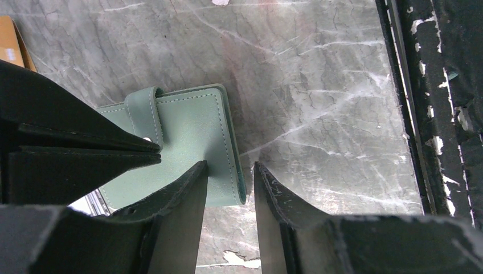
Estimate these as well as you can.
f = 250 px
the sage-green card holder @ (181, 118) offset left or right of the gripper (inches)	left by 1.1
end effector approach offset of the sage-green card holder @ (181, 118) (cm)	2.1
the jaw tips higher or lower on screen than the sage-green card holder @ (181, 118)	lower
